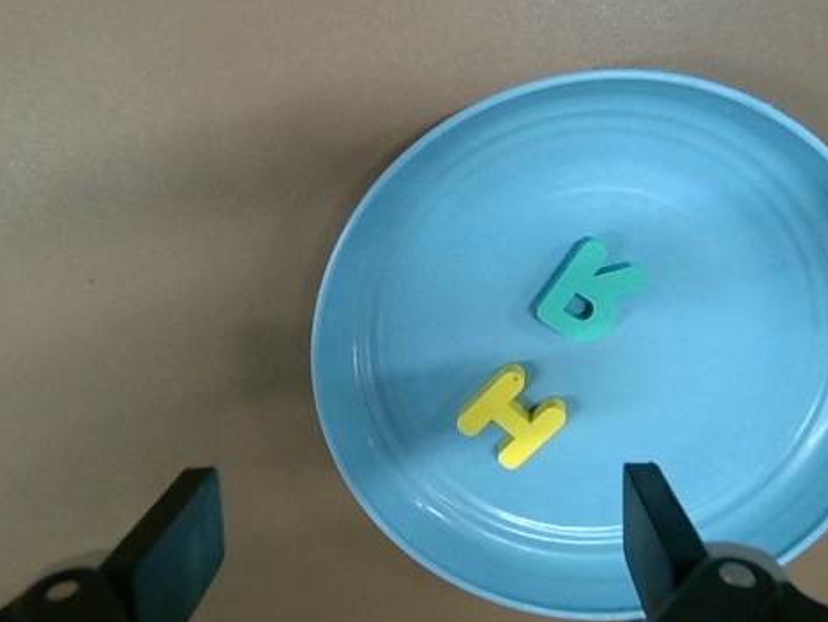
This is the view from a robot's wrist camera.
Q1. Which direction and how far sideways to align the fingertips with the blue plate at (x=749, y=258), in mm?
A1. 108 right

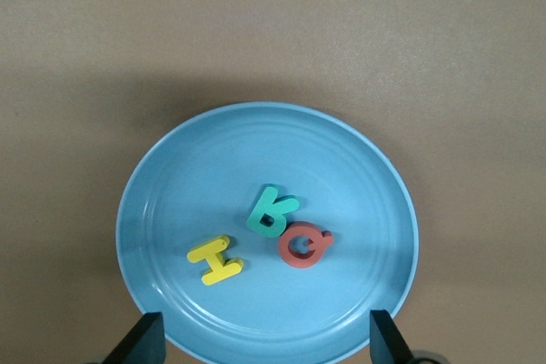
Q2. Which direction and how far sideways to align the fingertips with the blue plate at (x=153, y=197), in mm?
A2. 79 left

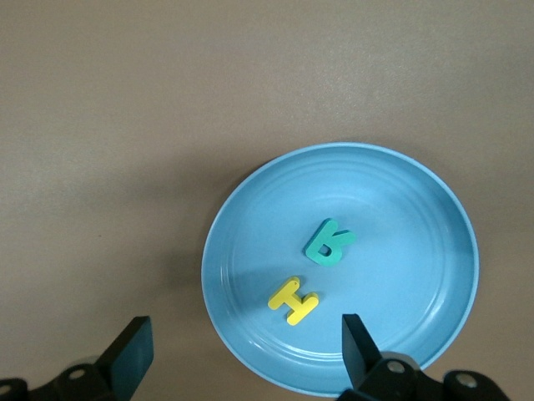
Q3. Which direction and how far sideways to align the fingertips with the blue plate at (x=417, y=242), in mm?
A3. 123 right

